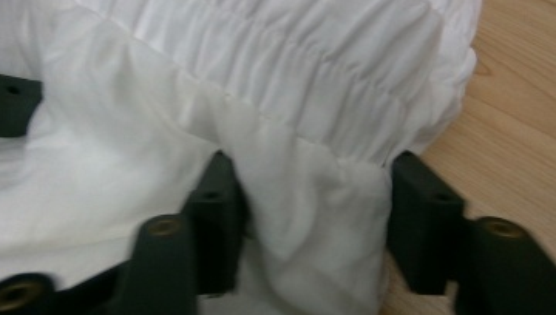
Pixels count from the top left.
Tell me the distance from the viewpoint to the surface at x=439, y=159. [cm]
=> 10.9 cm
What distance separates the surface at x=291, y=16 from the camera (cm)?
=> 10.5 cm
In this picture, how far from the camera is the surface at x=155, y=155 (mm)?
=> 95 mm
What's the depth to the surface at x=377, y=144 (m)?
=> 0.093 m
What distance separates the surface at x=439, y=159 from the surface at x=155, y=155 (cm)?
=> 8.8 cm
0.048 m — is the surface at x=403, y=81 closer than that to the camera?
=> no
